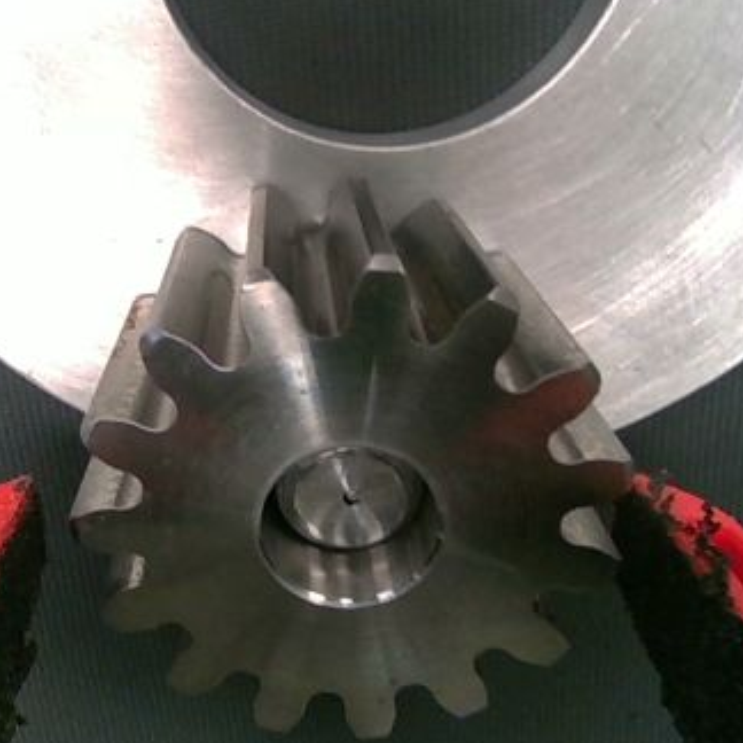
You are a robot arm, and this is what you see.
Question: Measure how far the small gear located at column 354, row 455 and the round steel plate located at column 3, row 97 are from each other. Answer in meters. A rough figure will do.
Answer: The distance is about 0.05 m.

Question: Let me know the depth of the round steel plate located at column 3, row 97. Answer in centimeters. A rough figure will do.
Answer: Roughly 10 cm.

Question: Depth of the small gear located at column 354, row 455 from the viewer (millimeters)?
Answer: It's about 81 mm away.

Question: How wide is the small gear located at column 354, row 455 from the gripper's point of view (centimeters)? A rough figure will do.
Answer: Best guess: 5 cm.

